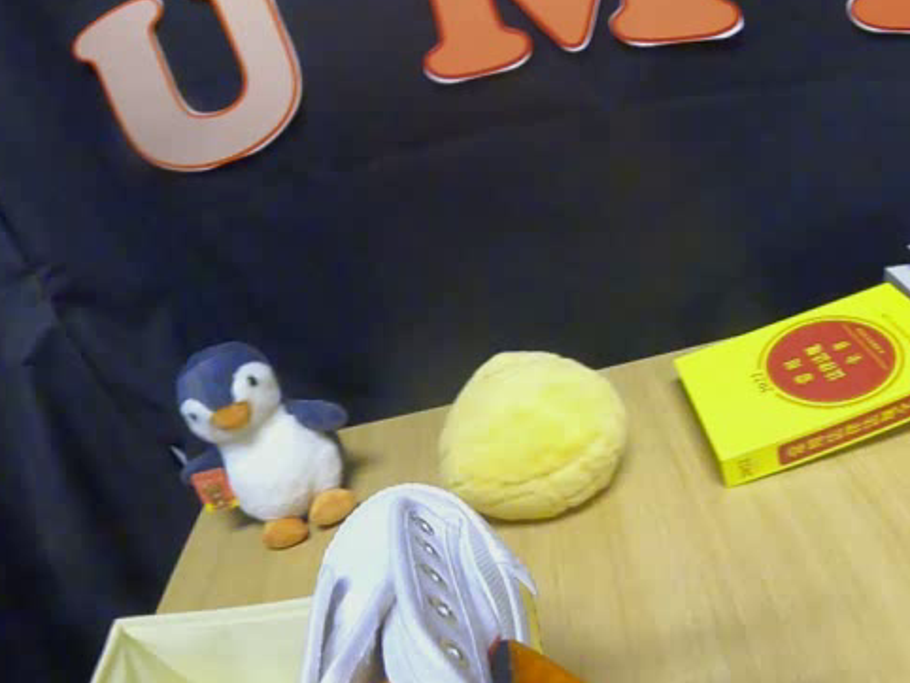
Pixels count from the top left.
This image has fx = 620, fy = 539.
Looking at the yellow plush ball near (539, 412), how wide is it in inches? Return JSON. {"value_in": 5.8}
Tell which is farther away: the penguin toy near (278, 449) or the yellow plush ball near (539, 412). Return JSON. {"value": "penguin toy"}
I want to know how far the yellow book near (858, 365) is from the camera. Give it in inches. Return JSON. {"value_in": 18.7}
